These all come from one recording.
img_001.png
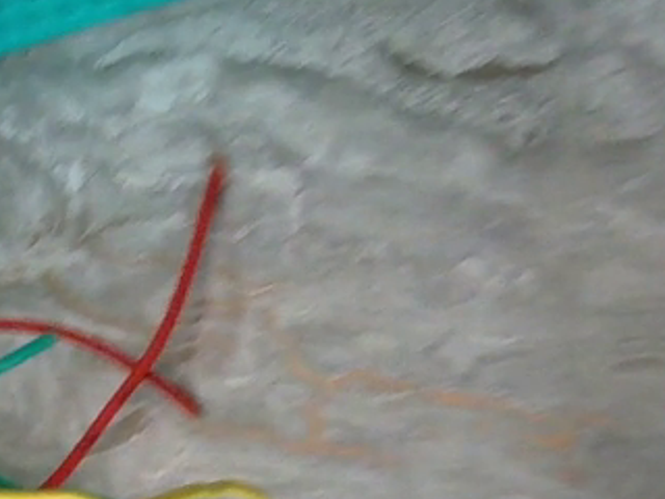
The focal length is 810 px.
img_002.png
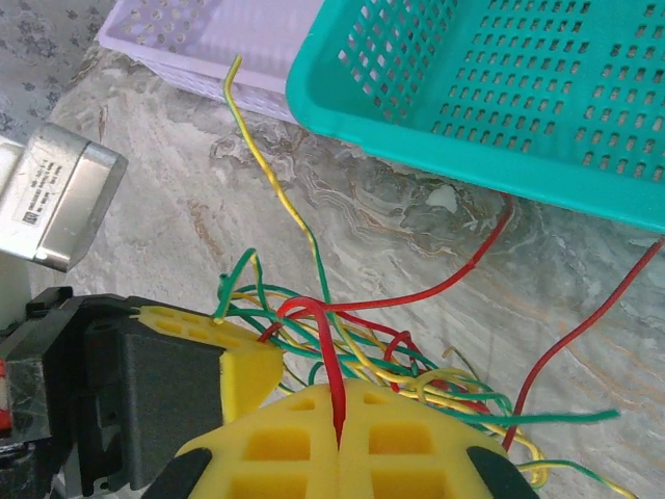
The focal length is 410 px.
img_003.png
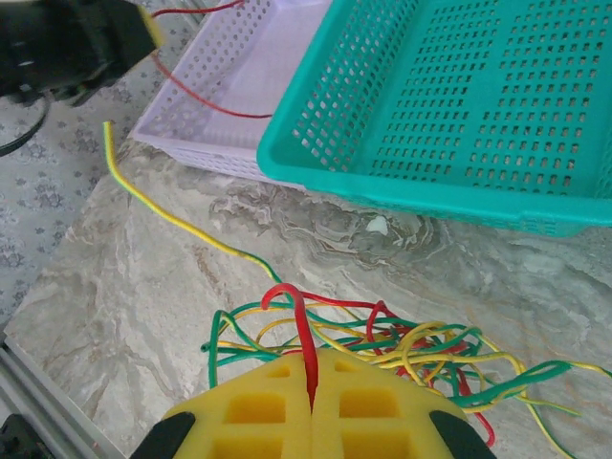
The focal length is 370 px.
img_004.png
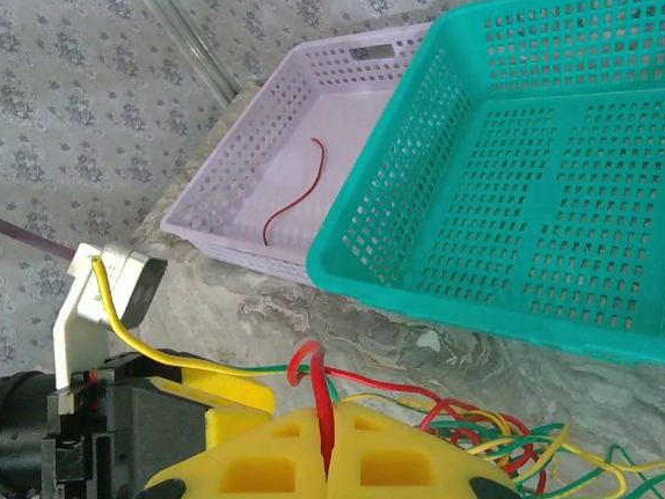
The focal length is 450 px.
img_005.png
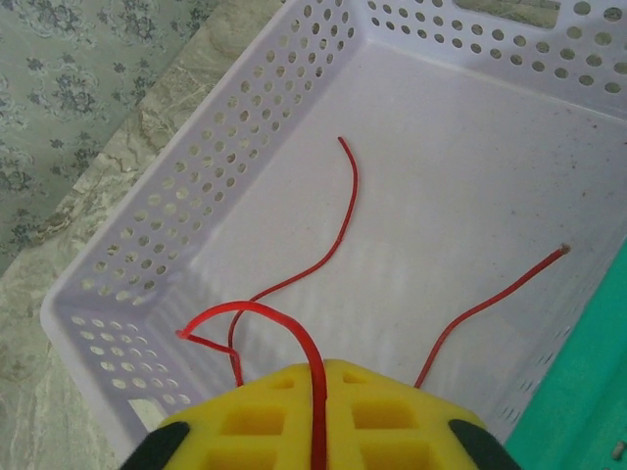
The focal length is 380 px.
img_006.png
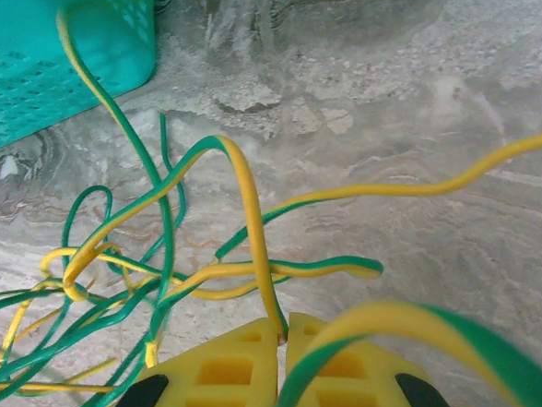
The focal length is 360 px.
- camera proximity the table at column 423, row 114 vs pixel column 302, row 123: the table at column 423, row 114
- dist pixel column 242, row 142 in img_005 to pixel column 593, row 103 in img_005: 24.1 cm
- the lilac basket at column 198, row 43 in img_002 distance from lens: 43.1 cm
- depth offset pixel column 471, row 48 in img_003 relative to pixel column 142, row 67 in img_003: -34.0 cm
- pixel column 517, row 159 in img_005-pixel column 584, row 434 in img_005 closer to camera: pixel column 584, row 434 in img_005
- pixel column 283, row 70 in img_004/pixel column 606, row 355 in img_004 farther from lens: pixel column 283, row 70 in img_004
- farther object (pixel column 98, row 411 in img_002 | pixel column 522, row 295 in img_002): pixel column 522, row 295 in img_002
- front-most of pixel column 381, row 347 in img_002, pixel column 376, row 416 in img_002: pixel column 376, row 416 in img_002
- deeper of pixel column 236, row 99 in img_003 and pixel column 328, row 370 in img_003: pixel column 236, row 99 in img_003
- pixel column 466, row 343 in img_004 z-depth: 37.0 cm
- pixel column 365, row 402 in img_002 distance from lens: 8.1 cm
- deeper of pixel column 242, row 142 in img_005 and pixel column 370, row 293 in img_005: pixel column 242, row 142 in img_005
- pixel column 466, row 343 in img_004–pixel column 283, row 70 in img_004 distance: 46.1 cm
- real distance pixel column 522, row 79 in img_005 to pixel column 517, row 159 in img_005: 5.9 cm
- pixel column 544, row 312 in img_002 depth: 23.3 cm
